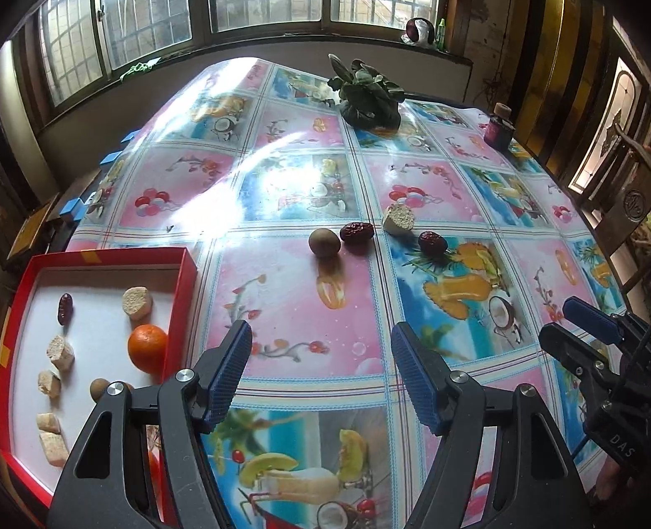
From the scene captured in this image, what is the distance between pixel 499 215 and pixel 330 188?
21.3 cm

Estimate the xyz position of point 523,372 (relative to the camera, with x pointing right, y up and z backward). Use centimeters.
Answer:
(16.8, -9.1, -15.3)

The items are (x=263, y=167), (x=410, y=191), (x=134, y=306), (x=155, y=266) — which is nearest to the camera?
(x=134, y=306)

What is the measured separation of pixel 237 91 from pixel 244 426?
0.465 metres

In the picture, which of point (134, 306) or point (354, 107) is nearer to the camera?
point (134, 306)

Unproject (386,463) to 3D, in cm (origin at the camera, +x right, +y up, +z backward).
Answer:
(3.9, -12.6, -12.3)

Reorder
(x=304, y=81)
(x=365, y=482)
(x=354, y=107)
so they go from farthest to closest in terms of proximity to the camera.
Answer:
1. (x=304, y=81)
2. (x=354, y=107)
3. (x=365, y=482)

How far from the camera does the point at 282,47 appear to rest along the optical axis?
0.840 meters

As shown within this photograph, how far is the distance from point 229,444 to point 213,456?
0.052 feet

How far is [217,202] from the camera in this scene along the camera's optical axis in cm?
25.8

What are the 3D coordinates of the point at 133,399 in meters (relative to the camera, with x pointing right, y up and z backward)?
(-0.065, -0.046, -0.060)

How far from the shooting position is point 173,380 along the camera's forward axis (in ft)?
0.221

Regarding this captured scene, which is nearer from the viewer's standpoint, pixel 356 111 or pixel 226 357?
pixel 226 357

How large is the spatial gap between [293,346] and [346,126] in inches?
13.90

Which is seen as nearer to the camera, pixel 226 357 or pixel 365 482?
pixel 226 357

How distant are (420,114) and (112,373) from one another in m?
0.624

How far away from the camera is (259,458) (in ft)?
0.404

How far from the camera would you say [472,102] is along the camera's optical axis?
1089mm

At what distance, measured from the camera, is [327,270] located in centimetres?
20.9

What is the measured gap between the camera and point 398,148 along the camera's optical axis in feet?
1.104

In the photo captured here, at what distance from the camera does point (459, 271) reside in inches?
8.36

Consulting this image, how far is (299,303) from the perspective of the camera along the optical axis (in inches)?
7.51

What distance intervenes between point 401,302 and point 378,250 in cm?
5.3
